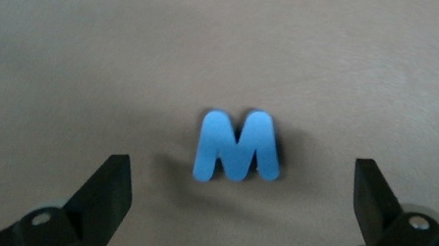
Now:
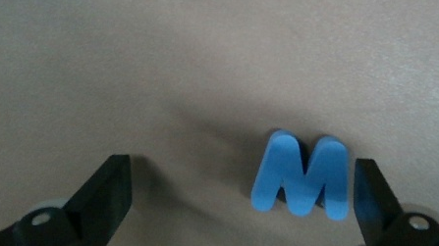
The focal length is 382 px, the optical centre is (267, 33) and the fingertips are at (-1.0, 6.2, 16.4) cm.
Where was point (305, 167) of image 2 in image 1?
[237, 138]
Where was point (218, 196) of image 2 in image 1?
[165, 174]
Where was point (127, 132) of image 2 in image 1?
[78, 130]
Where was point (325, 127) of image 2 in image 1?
[251, 101]
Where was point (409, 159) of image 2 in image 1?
[328, 120]
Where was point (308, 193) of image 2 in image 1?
[243, 160]
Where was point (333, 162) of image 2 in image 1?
[261, 130]
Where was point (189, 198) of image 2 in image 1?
[141, 180]
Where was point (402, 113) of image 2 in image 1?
[316, 80]
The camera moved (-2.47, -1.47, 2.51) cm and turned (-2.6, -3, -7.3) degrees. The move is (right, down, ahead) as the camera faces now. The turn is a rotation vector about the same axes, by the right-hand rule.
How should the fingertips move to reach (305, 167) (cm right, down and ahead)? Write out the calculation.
Match in image 1: (237, 138)
Lens distortion: small
Without the rotation = (237, 138) rotated by (2.6, 3, 7.3) degrees = (245, 116)
Shift in x = 245 - 305 = -60 px
Pixels from centre = 245 - 267 = -22 px
Depth = (focal length * move right - pixels from centre * move ahead) / shift = (382 * (-2.47) - (-22) * 2.51) / (-60) = (-943.54 - (-55.22)) / (-60) = -888.32 / (-60) = 14.8 cm
Right of the camera = (x - centre x) * depth / focal length = (305 - 267) * 14.8 / 382 = 1.5 cm
Down from the camera = (y - centre y) * depth / focal length = (167 - 33) * 14.8 / 382 = 5.2 cm
Offset = (right, down, depth) - fingertips = (1.5, 5.2, 14.8) - (-1.0, 6.2, 16.4) = (2.5, -1.0, -1.6) cm
Would the fingertips close on that exact spot? maybe
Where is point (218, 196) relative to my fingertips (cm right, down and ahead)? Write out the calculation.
Match in image 1: (165, 174)
Lens distortion: small
Without the rotation = (165, 174) rotated by (2.6, 3, 7.3) degrees = (172, 141)
Shift in y = 141 - 196 = -55 px
Pixels from centre = 141 - 33 = 108 px
Depth = (focal length * move down - pixels from centre * move ahead) / shift = (382 * (-1.47) - 108 * 2.51) / (-55) = (-561.54 - 271.08) / (-55) = -832.62 / (-55) = 15.1 cm
Right of the camera = (x - centre x) * depth / focal length = (218 - 267) * 15.1 / 382 = -1.9 cm
Down from the camera = (y - centre y) * depth / focal length = (196 - 33) * 15.1 / 382 = 6.4 cm
Offset = (right, down, depth) - fingertips = (-1.9, 6.4, 15.1) - (-1.0, 6.2, 16.4) = (-0.9, 0.2, -1.3) cm
Would the fingertips close on that exact spot? yes
